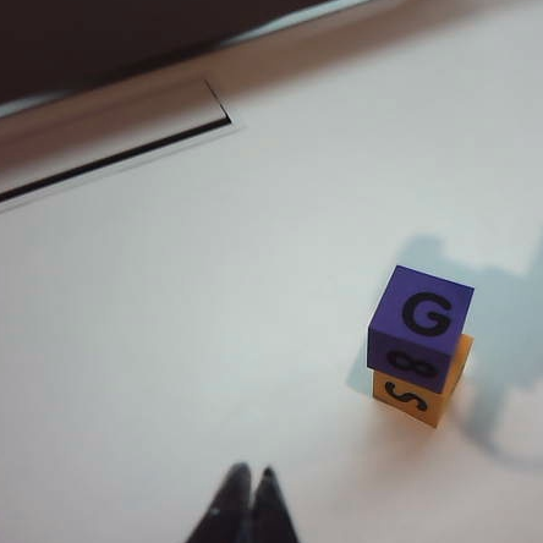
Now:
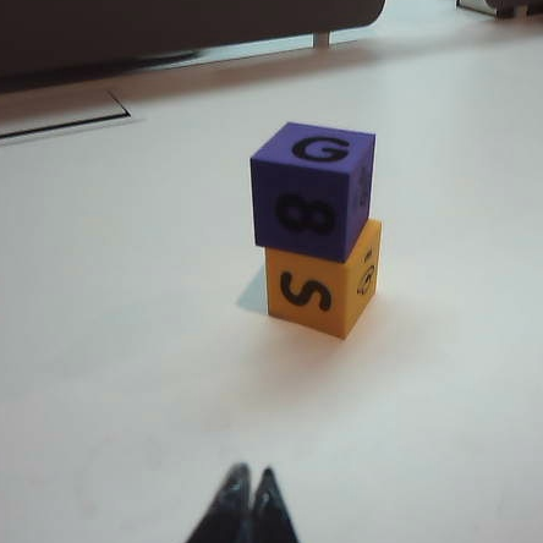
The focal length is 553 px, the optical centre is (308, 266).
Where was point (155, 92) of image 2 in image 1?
[249, 80]
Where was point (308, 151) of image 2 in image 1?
[416, 316]
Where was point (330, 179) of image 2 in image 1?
[436, 354]
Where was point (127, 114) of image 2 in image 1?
[228, 119]
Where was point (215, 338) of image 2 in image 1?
[332, 420]
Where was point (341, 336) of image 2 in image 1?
[433, 425]
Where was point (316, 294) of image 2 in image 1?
[414, 400]
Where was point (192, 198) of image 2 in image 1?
[299, 246]
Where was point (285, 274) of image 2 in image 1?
[389, 383]
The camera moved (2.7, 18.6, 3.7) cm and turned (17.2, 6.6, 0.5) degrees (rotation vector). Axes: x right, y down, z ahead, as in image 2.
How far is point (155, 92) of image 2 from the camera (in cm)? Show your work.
Same point in image 1: (249, 80)
Lens distortion: small
Corrected for the turn = (249, 80) rotated by (-17.2, -6.6, -0.5) degrees = (187, 252)
Parallax in y = 252 - 92 = 160 px
Pixels from centre = 252 - 266 = -14 px
Depth = (focal length * move down - pixels from centre * move ahead) / parallax = (553 * 18.6 - (-14) * 3.7) / 160 = (10285.8 - (-51.8)) / 160 = 10337.6 / 160 = 64.6 cm
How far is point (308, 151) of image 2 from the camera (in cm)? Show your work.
Same point in image 1: (416, 316)
Lens distortion: small
Corrected for the turn = (416, 316) rotated by (-17.2, -6.6, -0.5) degrees = (357, 491)
Parallax in y = 491 - 151 = 340 px
Pixels from centre = 491 - 266 = 225 px
Depth = (focal length * move down - pixels from centre * move ahead) / parallax = (553 * 18.6 - 225 * 3.7) / 340 = (10285.8 - 832.5) / 340 = 9453.3 / 340 = 27.8 cm
